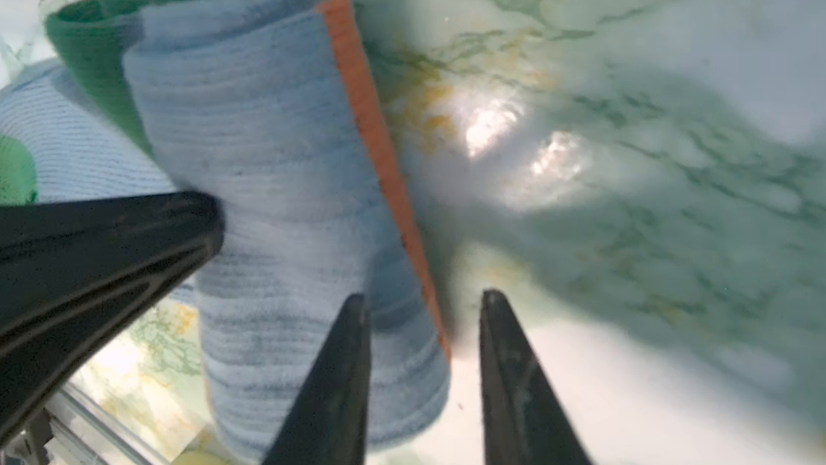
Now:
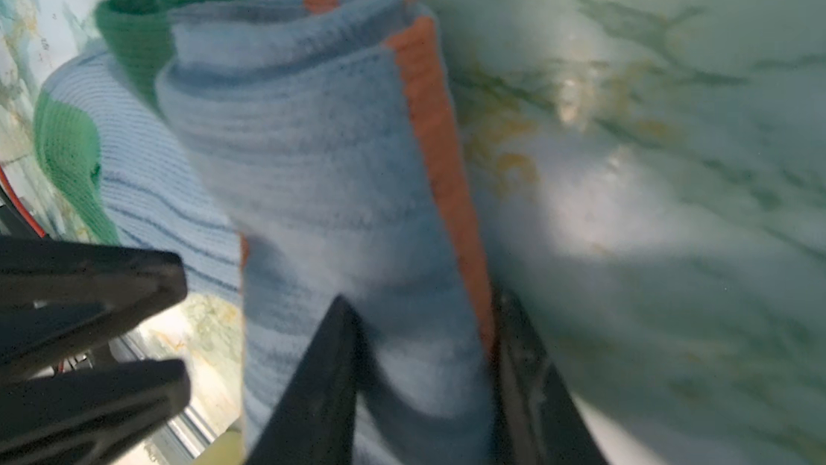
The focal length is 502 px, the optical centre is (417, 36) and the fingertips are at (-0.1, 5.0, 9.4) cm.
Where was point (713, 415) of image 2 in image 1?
[600, 301]
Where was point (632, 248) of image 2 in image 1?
[530, 177]
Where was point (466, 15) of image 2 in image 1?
[393, 4]
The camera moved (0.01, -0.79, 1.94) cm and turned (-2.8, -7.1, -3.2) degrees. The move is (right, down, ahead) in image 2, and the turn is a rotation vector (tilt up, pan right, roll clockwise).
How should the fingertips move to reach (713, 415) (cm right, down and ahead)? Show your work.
Match in image 1: (600, 301)
Lens distortion: small
Without the rotation = (600, 301) rotated by (2.8, 7.1, 3.2) degrees = (653, 295)
Shift in y = 295 − 415 = -120 px
Pixels from centre = 295 − 36 = 259 px
Depth = (focal length × move down − pixels from centre × move ahead) ÷ shift = (502 × (-0.79) − 259 × 1.94) ÷ (-120) = (-396.58 − 502.46) ÷ (-120) = -899.04 ÷ (-120) = 7.5 cm
Right of the camera ≈ 4.4 cm
Down from the camera ≈ 5.3 cm
Offset = (right, down, depth) − fingertips = (4.4, 5.3, 7.5) − (-0.1, 5.0, 9.4) = (4.5, 0.3, -1.9) cm
If I closed now, would that point be between the fingertips? maybe
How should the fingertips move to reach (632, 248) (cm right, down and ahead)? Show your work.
Match in image 1: (530, 177)
Lens distortion: small
Without the rotation = (530, 177) rotated by (2.8, 7.1, 3.2) degrees = (588, 163)
Shift in y = 163 − 248 = -85 px
Pixels from centre = 163 − 36 = 127 px
Depth = (focal length × move down − pixels from centre × move ahead) ÷ shift = (502 × (-0.79) − 127 × 1.94) ÷ (-85) = (-396.58 − 246.38) ÷ (-85) = -642.96 ÷ (-85) = 7.6 cm
Right of the camera ≈ 3.2 cm
Down from the camera ≈ 3.0 cm
Offset = (right, down, depth) − fingertips = (3.2, 3.0, 7.6) − (-0.1, 5.0, 9.4) = (3.3, -2.0, -1.8) cm
If I closed now, would that point be between the fingertips? no
